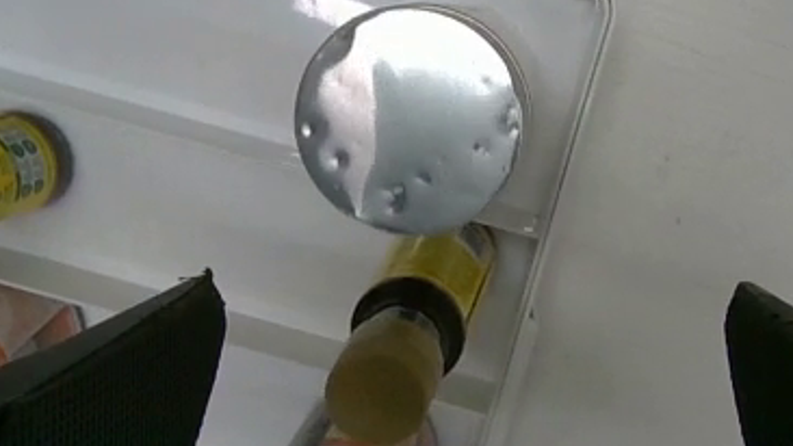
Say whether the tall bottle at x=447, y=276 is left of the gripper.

yes

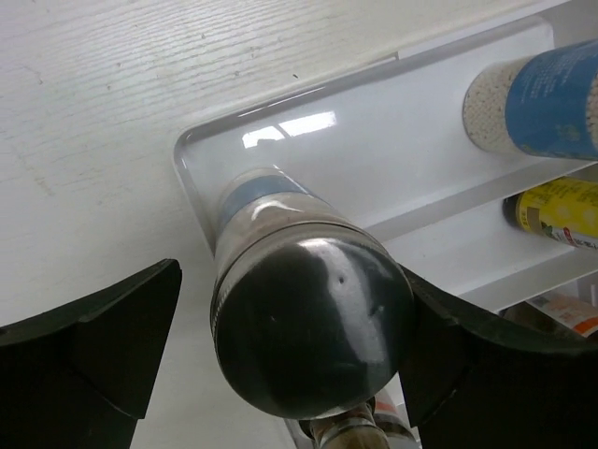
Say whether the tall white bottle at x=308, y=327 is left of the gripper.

no

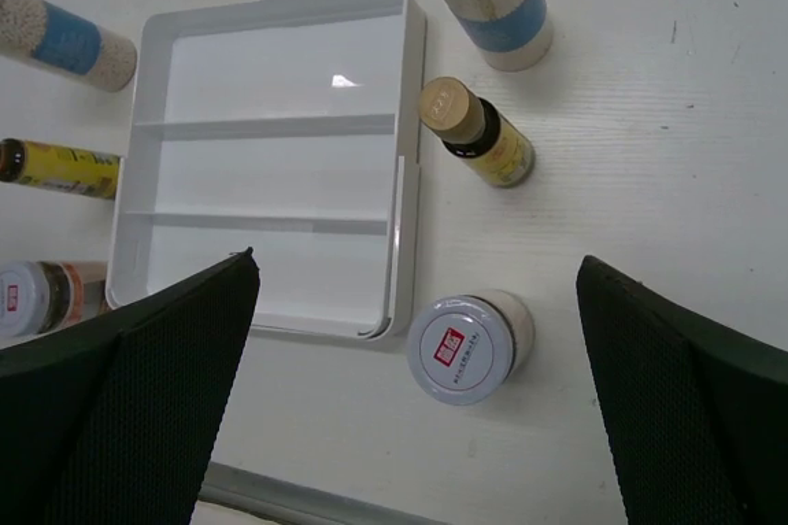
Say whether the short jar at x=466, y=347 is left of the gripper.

no

